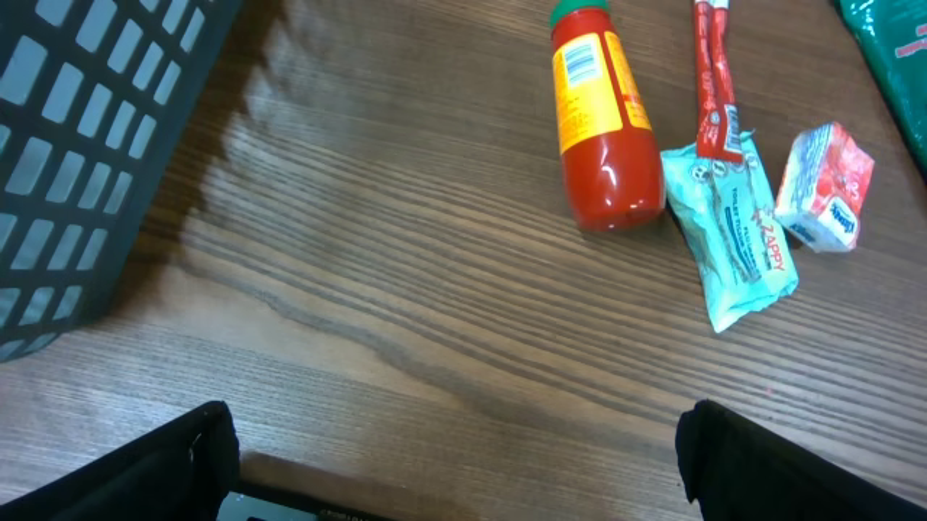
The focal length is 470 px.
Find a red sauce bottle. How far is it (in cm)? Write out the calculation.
Pixel: (610, 152)
Edge pixels: (557, 119), (643, 107)
Span in pixels = sqrt((643 - 557)^2 + (119 - 107)^2) = 87 px
Physical span ≈ 5.3 cm
Distance from the camera = focal length * physical span / span in pixels = 470 * 5.3 / 87 = 28.6 cm
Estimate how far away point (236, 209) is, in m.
0.332
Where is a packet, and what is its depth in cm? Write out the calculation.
Pixel: (829, 168)
Edge pixels: (810, 246), (840, 127)
Span in pixels = sqrt((840 - 810)^2 + (246 - 127)^2) = 123 px
Physical span ≈ 8.2 cm
Distance from the camera = focal length * physical span / span in pixels = 470 * 8.2 / 123 = 31.3 cm
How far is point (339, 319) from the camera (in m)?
0.328
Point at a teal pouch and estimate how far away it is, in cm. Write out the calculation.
Pixel: (719, 190)
Edge pixels: (707, 160), (759, 310)
Span in pixels = sqrt((759 - 707)^2 + (310 - 160)^2) = 159 px
Physical span ≈ 10.7 cm
Distance from the camera = focal length * physical span / span in pixels = 470 * 10.7 / 159 = 31.6 cm
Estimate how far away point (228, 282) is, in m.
0.328
